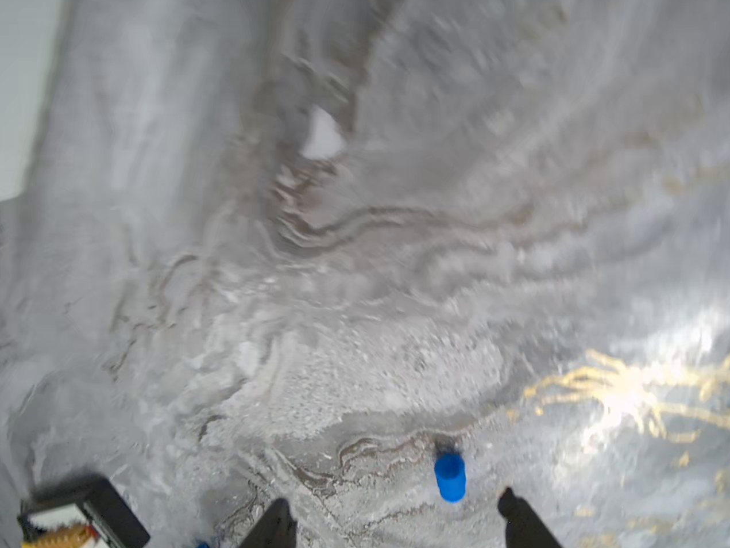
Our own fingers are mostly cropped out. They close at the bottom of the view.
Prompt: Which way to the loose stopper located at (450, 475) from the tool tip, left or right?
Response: Right

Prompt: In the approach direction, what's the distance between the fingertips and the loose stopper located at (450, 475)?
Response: 7.6 centimeters

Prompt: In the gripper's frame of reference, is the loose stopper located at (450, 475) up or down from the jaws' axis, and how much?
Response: 7.2 centimeters down

